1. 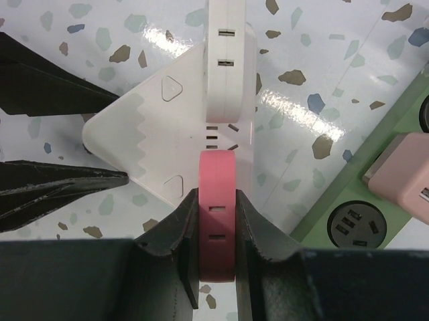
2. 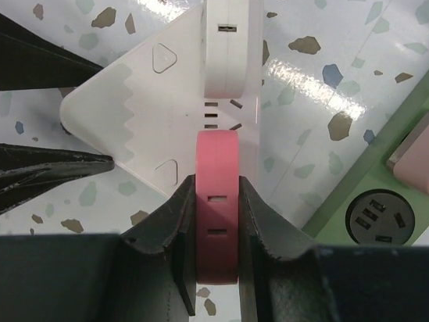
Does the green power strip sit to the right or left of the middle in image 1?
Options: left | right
right

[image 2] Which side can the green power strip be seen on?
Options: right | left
right

